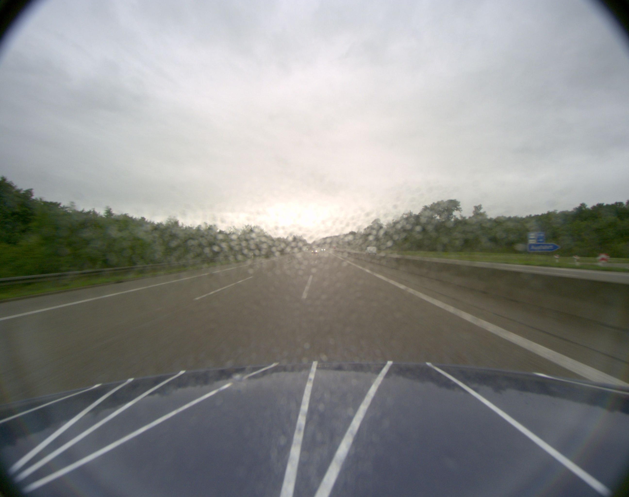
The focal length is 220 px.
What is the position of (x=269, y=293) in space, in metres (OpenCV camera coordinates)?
(-1.80, 1.63, 8.53)

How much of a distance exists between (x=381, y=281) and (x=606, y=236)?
4544 inches

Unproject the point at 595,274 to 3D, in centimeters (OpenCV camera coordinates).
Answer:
(1884, 156, 1489)

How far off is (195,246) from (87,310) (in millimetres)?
24242

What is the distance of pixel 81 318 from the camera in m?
5.92

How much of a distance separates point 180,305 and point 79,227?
1386 cm

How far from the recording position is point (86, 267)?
14466 millimetres

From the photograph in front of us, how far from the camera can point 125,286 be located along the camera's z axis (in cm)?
1142

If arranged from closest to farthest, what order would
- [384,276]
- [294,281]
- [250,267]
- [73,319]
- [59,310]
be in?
[73,319] < [59,310] < [294,281] < [384,276] < [250,267]

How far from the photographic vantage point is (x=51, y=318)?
19.8 feet

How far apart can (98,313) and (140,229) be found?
61.4ft

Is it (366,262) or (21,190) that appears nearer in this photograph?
(366,262)

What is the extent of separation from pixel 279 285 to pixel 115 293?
7.00 metres

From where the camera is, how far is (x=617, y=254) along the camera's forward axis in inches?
2739

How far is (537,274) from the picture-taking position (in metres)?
14.3

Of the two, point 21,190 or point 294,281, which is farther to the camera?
point 21,190

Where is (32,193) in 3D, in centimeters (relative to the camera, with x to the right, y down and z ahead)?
(-5472, -1108, 4263)

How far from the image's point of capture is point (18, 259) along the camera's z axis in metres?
14.9

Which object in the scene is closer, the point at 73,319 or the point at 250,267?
the point at 73,319

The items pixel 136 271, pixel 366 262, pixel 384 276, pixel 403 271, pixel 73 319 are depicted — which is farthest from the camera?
pixel 366 262

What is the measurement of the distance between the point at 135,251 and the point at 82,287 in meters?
10.2

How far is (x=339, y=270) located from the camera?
16191 millimetres

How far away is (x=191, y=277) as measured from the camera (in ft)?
47.0
